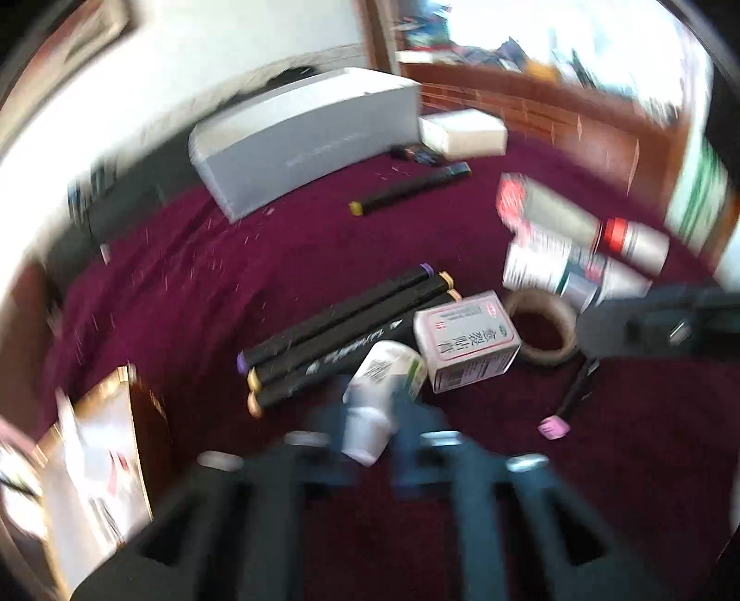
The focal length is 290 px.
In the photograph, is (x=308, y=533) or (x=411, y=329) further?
(x=411, y=329)

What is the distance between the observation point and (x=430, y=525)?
96 millimetres

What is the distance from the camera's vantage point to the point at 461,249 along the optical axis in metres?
0.191

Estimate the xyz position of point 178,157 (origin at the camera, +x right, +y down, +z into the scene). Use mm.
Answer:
(-827, -669, 871)

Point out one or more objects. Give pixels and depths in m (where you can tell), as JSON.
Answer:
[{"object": "small white bottle", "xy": [384, 393]}, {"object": "gold-edged box", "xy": [101, 462]}, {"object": "small pink-and-white box", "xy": [465, 342], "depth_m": 0.117}]

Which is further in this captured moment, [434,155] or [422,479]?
[434,155]

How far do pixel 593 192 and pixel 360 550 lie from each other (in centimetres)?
36.9

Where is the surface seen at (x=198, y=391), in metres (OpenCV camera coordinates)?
(-0.110, 0.049, 0.152)

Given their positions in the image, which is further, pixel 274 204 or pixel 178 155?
pixel 178 155

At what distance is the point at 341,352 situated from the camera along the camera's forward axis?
0.141m

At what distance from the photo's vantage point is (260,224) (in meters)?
0.255

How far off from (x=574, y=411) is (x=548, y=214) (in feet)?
0.456

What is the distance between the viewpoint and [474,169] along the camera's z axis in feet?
0.867

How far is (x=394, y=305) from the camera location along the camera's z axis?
0.495 ft

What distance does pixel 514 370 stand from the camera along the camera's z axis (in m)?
0.132

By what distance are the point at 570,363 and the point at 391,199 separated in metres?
0.186

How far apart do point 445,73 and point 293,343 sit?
124.1 centimetres

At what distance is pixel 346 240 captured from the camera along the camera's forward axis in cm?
21.6
